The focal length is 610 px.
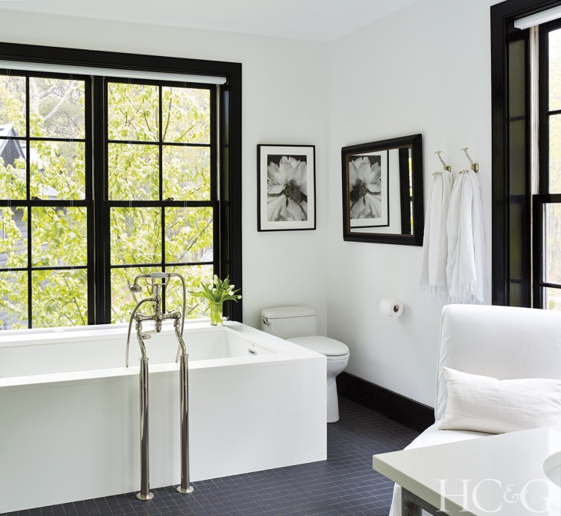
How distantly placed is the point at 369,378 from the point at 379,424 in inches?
16.7

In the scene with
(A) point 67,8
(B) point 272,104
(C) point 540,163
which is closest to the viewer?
(C) point 540,163

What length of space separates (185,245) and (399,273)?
1.48 metres

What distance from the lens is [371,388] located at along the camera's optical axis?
4070 mm

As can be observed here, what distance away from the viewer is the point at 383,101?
3.89 meters

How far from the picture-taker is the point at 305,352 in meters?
3.27

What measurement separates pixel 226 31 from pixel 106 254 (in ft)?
5.62

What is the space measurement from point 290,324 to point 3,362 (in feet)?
5.97

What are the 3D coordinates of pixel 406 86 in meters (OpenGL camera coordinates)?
(0.76, 1.04, -3.69)

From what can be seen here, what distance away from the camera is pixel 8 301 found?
3.82m

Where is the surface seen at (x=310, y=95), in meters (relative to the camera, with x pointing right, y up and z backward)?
(0.22, 1.18, -4.43)

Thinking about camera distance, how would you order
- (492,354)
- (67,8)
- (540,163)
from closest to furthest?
(492,354) → (540,163) → (67,8)

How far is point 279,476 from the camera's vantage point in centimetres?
300

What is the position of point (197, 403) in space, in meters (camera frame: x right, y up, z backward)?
(-0.40, -0.70, -2.94)

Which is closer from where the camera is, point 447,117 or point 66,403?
point 66,403

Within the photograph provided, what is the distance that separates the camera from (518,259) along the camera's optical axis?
10.0 ft

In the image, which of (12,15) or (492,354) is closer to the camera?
(492,354)

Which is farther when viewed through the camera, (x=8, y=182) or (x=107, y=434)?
(x=8, y=182)

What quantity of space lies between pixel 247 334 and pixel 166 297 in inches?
29.4

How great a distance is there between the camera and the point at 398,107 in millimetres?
3764

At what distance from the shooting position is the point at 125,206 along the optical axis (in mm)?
4059

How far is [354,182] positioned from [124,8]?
182 centimetres

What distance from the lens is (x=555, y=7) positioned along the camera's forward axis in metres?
2.80
